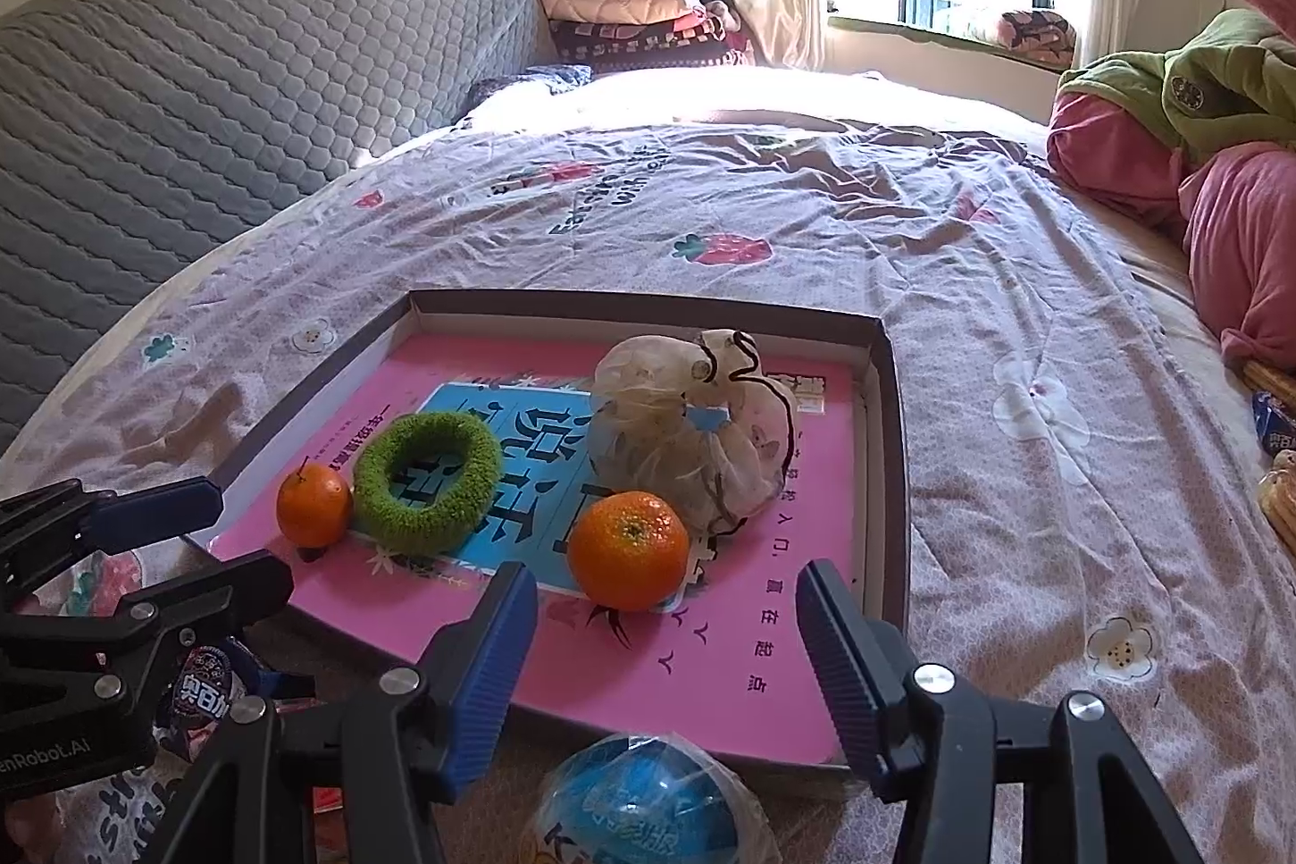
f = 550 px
Set the gripper width for the tangerine at column 629, row 545: how wide is it? -> 3.9 cm
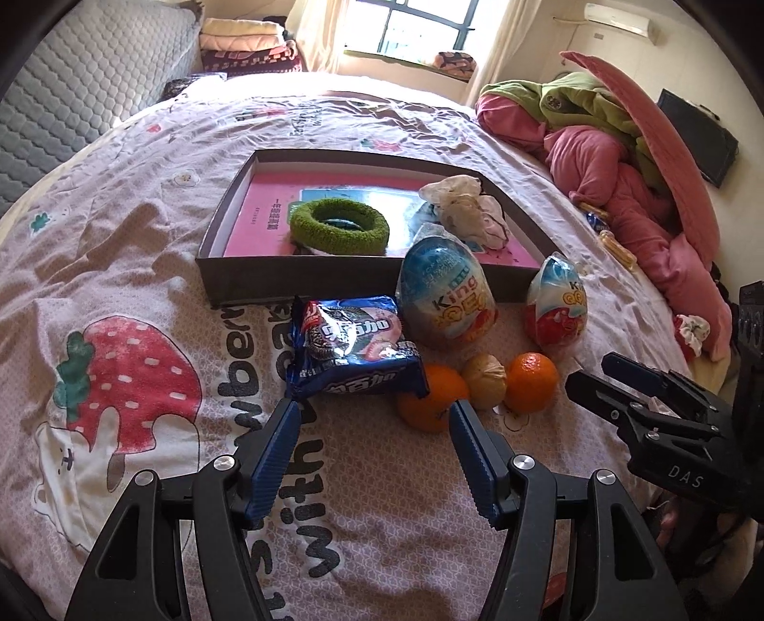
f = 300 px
Set the gripper width for the blue cookie pack at column 351, row 346: how wide is it? -> 5.8 cm
